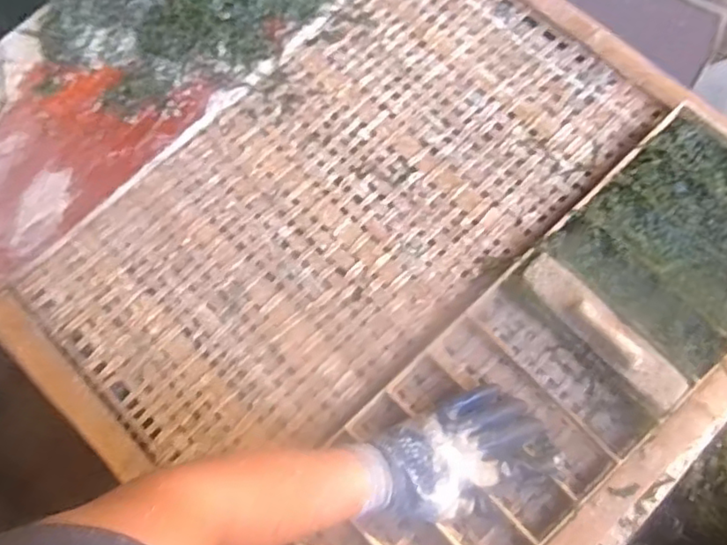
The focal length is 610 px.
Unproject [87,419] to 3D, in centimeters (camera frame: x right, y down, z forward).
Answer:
(-32.2, 17.6, 74.2)

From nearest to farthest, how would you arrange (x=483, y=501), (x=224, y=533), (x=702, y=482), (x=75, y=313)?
(x=224, y=533) < (x=483, y=501) < (x=702, y=482) < (x=75, y=313)

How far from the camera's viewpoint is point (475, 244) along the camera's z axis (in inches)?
28.24

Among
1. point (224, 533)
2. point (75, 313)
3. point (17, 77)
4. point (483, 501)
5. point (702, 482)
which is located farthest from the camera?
point (17, 77)

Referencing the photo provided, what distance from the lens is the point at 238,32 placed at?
0.850 meters

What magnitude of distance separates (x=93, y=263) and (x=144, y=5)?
346mm

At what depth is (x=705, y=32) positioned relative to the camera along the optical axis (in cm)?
91.2

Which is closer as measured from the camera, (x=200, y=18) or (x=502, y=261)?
(x=502, y=261)

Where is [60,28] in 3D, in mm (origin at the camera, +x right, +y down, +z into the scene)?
(-400, -321, 906)

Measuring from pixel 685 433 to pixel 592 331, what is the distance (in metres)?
0.148

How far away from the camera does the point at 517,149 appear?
2.489ft

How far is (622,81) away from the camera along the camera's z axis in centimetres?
77.3

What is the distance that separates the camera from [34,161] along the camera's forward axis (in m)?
0.854

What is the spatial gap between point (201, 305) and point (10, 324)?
0.242 m

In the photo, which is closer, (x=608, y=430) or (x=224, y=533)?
(x=224, y=533)

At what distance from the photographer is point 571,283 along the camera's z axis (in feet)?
2.125

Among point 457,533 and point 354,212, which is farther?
point 354,212

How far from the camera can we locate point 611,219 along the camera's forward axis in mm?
674

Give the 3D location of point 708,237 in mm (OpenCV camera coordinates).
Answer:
(387, -39, 653)

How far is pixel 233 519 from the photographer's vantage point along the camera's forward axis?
1.307ft

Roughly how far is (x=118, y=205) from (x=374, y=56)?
0.384 m

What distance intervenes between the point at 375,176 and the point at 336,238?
3.71 inches

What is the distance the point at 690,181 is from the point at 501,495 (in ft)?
1.358
